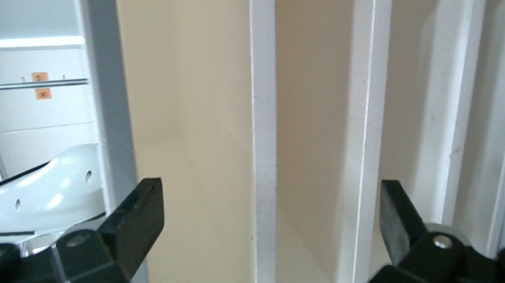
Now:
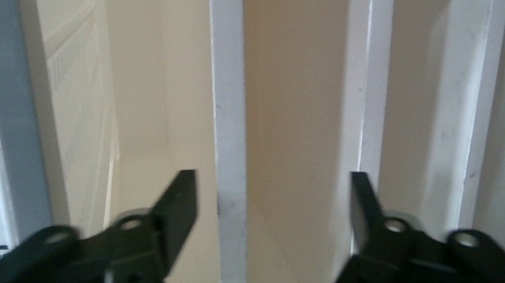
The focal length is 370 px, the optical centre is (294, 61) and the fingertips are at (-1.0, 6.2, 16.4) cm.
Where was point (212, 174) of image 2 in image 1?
[245, 167]
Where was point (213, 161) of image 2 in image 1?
[248, 155]
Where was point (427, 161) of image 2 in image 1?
[419, 139]
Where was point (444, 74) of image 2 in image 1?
[433, 67]
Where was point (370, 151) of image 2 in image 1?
[373, 131]
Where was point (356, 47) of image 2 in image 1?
[360, 47]
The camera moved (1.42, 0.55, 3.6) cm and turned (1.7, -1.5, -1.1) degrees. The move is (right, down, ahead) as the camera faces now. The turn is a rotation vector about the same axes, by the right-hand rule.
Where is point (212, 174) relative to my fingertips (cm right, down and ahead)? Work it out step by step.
In image 1: (245, 167)
Lens distortion: small
Corrected for the turn = (245, 167) rotated by (-1.7, 1.5, 1.1) degrees = (252, 178)
Shift in x = 252 - 212 = 40 px
Pixels from centre = 252 - 294 = -42 px
Depth = (focal length × move right - pixels from centre × move ahead) / shift = (370 × 1.42 - (-42) × 3.6) / 40 = (525.4 - (-151.2)) / 40 = 676.6 / 40 = 16.9 cm
Right of the camera = (x - centre x) × depth / focal length = (212 - 294) × 16.9 / 370 = -3.7 cm
Down from the camera = (y - centre y) × depth / focal length = (174 - 61) × 16.9 / 370 = 5.2 cm
From the fingertips = (right, down, depth) - fingertips = (-3.7, 5.2, 16.9) - (-1.0, 6.2, 16.4) = (-2.7, -1.0, 0.5) cm
Between the fingers? maybe
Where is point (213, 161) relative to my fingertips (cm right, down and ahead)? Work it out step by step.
In image 1: (248, 155)
Lens distortion: small
Corrected for the turn = (248, 155) rotated by (-1.7, 1.5, 1.1) degrees = (256, 166)
Shift in x = 256 - 213 = 43 px
Pixels from centre = 256 - 294 = -38 px
Depth = (focal length × move right - pixels from centre × move ahead) / shift = (370 × 1.42 - (-38) × 3.6) / 43 = (525.4 - (-136.8)) / 43 = 662.2 / 43 = 15.4 cm
Right of the camera = (x - centre x) × depth / focal length = (213 - 294) × 15.4 / 370 = -3.4 cm
Down from the camera = (y - centre y) × depth / focal length = (161 - 61) × 15.4 / 370 = 4.2 cm
From the fingertips = (right, down, depth) - fingertips = (-3.4, 4.2, 15.4) - (-1.0, 6.2, 16.4) = (-2.4, -2.0, -1.0) cm
Between the fingers? no
